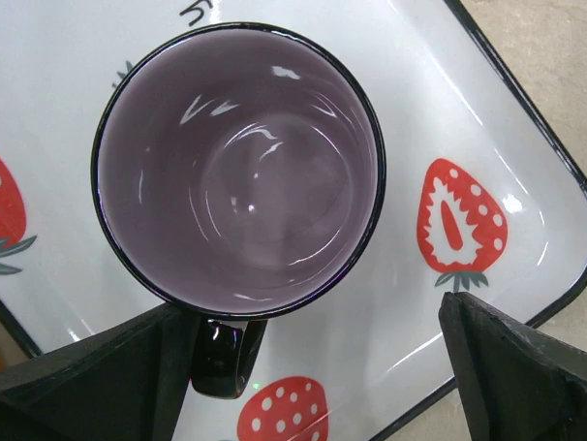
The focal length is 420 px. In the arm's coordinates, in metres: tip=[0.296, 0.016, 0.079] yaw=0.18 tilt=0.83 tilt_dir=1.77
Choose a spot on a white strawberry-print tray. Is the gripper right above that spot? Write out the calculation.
White strawberry-print tray: pixel (489, 232)
Spot straight below the gripper: (333, 286)
Offset right in the picture ≈ 0.079 m
Offset up in the picture ≈ 0.028 m
Picture right, in the arm's axes = (cos(yaw), sin(yaw)) = (cos(0.18), sin(0.18)) = (0.984, 0.179)
Picture up, in the arm's axes = (-sin(yaw), cos(yaw)) = (-0.179, 0.984)
Move = offset right * picture right + offset up * picture up = 0.079 * (0.984, 0.179) + 0.028 * (-0.179, 0.984) = (0.073, 0.042) m
New position = tip + move = (0.296, 0.016) + (0.073, 0.042) = (0.369, 0.058) m
Length of the move = sqrt(0.073^2 + 0.042^2) = 0.084 m
Lined up (within 0.02 m)? 0.084 >= 0.02, so no
